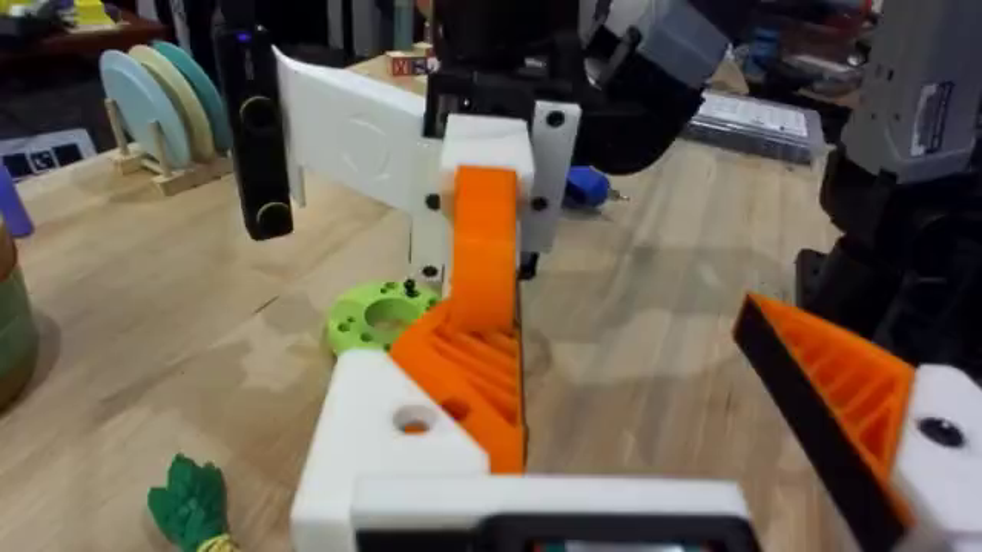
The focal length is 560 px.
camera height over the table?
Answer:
roughly 0.284 m
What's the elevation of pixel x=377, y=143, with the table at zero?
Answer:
roughly 0.171 m
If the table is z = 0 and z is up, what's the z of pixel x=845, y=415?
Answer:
roughly 0.198 m
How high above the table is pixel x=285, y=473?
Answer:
roughly 0.000 m
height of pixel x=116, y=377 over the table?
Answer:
roughly 0.000 m
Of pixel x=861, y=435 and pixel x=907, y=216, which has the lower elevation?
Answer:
pixel x=907, y=216
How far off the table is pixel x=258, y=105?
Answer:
roughly 0.173 m
